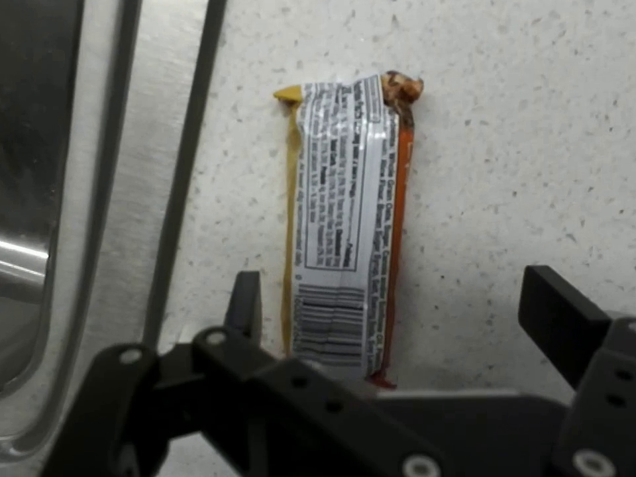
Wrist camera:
more distant of the point at (289, 99) / the point at (180, 357): The point at (289, 99)
3D dist the wrapped snack bar at (339, 218) to the point at (106, 445): 10.7 centimeters
direct distance the point at (384, 146)–the point at (185, 58): 7.8 centimeters
